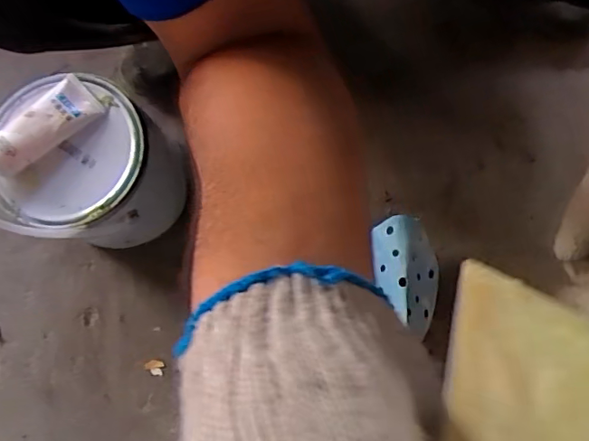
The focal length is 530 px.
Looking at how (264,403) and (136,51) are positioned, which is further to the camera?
(136,51)

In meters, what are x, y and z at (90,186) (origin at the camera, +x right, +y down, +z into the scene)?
(-0.201, -0.034, 0.539)

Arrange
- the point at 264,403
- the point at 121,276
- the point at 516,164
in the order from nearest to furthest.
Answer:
the point at 264,403, the point at 516,164, the point at 121,276

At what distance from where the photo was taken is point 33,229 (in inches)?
21.25

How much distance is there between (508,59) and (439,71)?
0.312 feet

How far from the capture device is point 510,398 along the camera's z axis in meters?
0.104

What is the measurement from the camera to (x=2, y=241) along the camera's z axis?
0.749 metres

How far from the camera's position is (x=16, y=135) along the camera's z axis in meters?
0.539

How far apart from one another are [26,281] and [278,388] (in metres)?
0.747

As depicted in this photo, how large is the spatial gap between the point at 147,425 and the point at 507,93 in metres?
0.596

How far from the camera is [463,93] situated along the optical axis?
64.3 centimetres

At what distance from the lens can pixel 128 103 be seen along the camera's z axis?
1.794 ft

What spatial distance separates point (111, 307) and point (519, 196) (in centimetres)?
52.3

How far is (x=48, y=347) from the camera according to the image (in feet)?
2.313

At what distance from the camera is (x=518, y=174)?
62.7cm

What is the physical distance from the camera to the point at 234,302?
4.81 inches

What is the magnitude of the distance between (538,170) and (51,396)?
2.185ft

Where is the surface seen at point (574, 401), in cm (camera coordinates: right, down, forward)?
(5.5, 3.6, 10.1)

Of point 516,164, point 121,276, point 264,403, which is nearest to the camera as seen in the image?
point 264,403

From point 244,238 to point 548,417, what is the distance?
0.088 m

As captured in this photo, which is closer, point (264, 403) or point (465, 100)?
point (264, 403)

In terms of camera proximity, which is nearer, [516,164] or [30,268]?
[516,164]

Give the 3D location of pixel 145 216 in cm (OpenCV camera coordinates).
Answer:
(-15.8, -0.5, 57.8)
